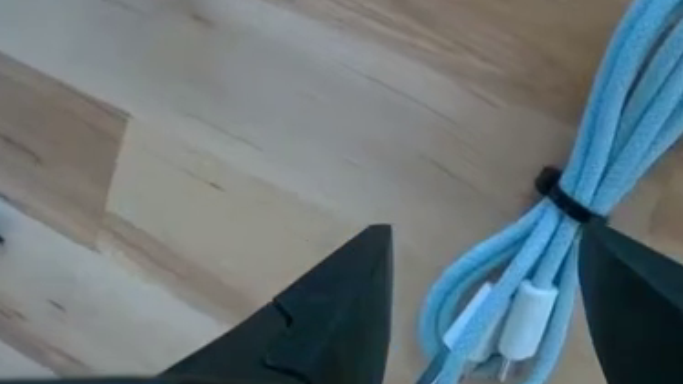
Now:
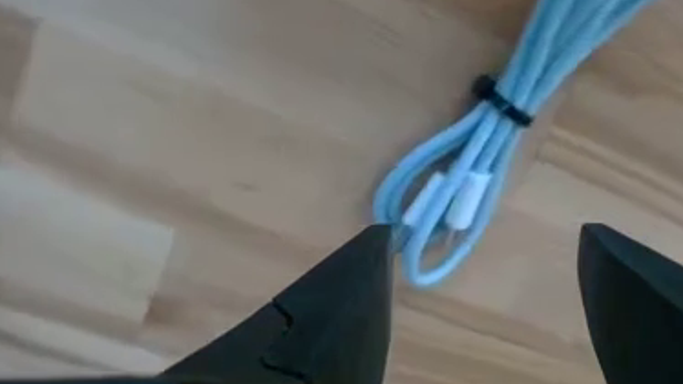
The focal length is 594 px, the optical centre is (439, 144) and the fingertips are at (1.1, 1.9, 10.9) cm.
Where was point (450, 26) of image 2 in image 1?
[511, 111]
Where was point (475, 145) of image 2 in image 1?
[529, 251]
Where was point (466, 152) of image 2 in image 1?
[517, 259]
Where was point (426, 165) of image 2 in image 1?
[476, 276]
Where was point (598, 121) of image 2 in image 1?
out of view
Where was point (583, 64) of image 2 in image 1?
[675, 150]
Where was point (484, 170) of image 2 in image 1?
[547, 285]
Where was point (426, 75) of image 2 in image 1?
[482, 168]
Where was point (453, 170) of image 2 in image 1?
[502, 281]
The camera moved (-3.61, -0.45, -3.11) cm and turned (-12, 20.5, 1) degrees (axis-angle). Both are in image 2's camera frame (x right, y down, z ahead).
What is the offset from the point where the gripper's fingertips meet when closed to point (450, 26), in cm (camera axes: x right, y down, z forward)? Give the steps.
In image 1: (511, 111)
Lens distortion: small
Without the rotation = (511, 111) rotated by (12, -20.5, -1) degrees = (292, -20)
Parallax in x = 292 − 450 = -158 px
Pixels from centre = 292 − 439 = -147 px
Depth = (focal length × move right − pixels from centre × move ahead) / parallax = (594 × (-3.61) − (-147) × (-3.11)) / (-158) = (-2144.34 − 457.17) / (-158) = -2601.51 / (-158) = 16.5 cm
Right of the camera = (x − centre x) × depth / focal length = (450 − 439) × 16.5 / 594 = 0.3 cm
Down from the camera = (y − centre y) × depth / focal length = (26 − 144) × 16.5 / 594 = -3.3 cm
Offset = (right, down, depth) − fingertips = (0.3, -3.3, 16.5) − (1.1, 1.9, 10.9) = (-0.8, -5.2, 5.6) cm
Between the fingers? no
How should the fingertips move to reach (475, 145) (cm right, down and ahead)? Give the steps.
In image 1: (529, 251)
Lens distortion: small
Without the rotation = (529, 251) rotated by (12, -20.5, -1) degrees = (314, 125)
Parallax in x = 314 − 475 = -161 px
Pixels from centre = 314 − 439 = -125 px
Depth = (focal length × move right − pixels from centre × move ahead) / parallax = (594 × (-3.61) − (-125) × (-3.11)) / (-161) = (-2144.34 − 388.75) / (-161) = -2533.09 / (-161) = 15.7 cm
Right of the camera = (x − centre x) × depth / focal length = (475 − 439) × 15.7 / 594 = 1.0 cm
Down from the camera = (y − centre y) × depth / focal length = (145 − 144) × 15.7 / 594 = 0.0 cm
Offset = (right, down, depth) − fingertips = (1.0, 0.0, 15.7) − (1.1, 1.9, 10.9) = (-0.1, -1.9, 4.8) cm
Between the fingers? no
